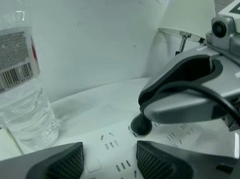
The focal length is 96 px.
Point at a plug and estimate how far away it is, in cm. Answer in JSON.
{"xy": [141, 124], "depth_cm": 10.9}
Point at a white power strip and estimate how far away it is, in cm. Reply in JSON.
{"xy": [117, 157], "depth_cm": 9.5}
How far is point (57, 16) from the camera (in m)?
0.14
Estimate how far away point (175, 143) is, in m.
0.11
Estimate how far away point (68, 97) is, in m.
0.23
